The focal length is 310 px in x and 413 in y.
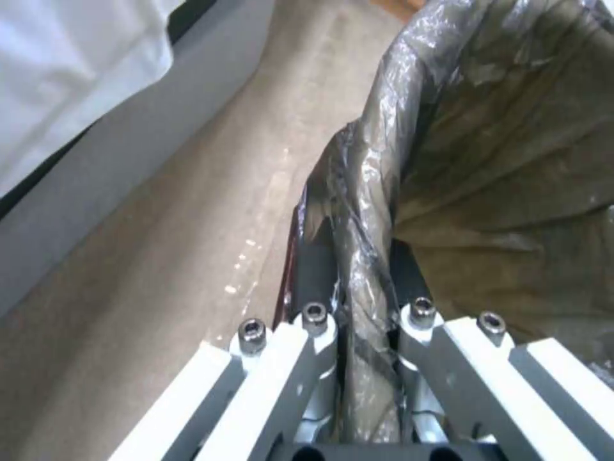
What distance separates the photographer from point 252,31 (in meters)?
0.656

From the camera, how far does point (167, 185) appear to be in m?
0.538

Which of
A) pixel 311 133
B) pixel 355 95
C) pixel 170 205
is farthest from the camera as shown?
pixel 355 95

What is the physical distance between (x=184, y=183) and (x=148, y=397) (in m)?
0.277

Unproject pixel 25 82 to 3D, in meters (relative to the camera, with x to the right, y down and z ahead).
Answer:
(-0.151, -0.061, 0.168)

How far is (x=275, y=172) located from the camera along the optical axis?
0.638m

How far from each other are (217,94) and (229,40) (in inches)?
3.12

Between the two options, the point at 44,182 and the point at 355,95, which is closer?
the point at 44,182

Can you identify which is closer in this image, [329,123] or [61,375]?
[61,375]

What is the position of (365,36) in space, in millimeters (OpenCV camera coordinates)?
(204, -503, 1060)

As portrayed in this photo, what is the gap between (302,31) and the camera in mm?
934

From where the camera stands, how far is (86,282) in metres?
0.421

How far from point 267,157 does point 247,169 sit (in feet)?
0.173

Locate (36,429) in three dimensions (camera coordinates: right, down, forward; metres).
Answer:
(-0.288, 0.158, 0.333)

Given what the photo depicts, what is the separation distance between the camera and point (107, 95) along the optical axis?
0.812 ft

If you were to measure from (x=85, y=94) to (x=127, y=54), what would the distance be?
43mm

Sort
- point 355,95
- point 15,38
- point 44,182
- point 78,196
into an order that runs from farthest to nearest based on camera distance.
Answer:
1. point 355,95
2. point 78,196
3. point 44,182
4. point 15,38

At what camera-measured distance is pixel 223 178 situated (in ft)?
1.926

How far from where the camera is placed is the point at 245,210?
0.572m

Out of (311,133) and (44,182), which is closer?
(44,182)

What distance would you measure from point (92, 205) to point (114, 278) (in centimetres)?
8.0

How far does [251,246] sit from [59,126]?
346 mm

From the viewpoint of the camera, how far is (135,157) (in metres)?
0.460
